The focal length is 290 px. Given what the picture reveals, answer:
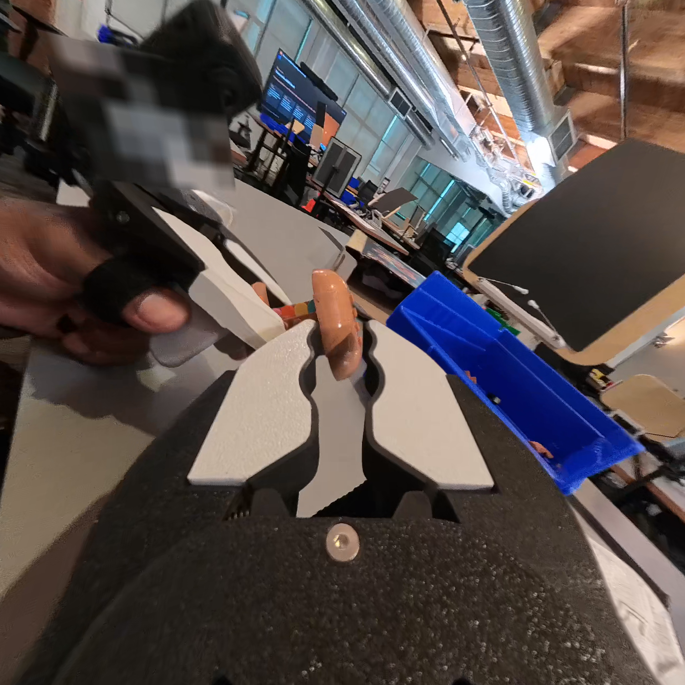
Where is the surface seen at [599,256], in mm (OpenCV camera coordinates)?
(489, -163, 547)

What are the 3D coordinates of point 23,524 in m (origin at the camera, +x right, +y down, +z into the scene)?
(-0.133, 0.076, 0.119)

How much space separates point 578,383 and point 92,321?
12.938ft

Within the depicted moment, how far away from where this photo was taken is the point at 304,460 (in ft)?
0.23

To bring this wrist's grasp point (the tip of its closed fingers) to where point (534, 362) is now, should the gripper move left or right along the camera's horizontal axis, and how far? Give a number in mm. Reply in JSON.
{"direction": "right", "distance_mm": 310}

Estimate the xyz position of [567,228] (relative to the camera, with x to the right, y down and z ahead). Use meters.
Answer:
(0.462, -0.234, 0.589)

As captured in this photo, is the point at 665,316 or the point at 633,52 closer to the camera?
the point at 665,316

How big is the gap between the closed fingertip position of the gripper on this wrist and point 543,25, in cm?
507.9

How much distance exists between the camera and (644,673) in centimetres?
4.1

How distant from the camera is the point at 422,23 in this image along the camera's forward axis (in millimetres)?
4311

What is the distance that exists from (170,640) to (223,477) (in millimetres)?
27

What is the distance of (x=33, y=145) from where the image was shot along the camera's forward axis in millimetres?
442

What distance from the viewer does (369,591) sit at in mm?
44

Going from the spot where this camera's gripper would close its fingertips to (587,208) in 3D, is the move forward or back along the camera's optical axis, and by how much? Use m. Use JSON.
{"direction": "forward", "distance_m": 0.442}

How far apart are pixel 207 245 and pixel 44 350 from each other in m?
0.13

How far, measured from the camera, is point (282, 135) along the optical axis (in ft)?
12.13

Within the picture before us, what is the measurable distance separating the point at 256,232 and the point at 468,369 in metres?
0.47

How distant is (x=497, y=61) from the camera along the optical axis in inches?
115.17

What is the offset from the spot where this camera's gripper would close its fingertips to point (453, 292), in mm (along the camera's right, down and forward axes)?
(133, -51, 199)

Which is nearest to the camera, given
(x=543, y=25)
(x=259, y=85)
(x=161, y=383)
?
(x=259, y=85)

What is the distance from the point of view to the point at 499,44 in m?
2.69

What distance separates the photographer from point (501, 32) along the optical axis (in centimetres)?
256.1

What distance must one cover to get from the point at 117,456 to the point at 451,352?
415mm

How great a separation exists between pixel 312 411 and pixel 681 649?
20.90 inches

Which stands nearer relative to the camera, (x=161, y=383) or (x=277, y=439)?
(x=277, y=439)

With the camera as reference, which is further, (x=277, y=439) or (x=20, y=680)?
(x=277, y=439)

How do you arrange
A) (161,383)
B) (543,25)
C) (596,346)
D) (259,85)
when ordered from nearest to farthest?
(259,85), (161,383), (596,346), (543,25)
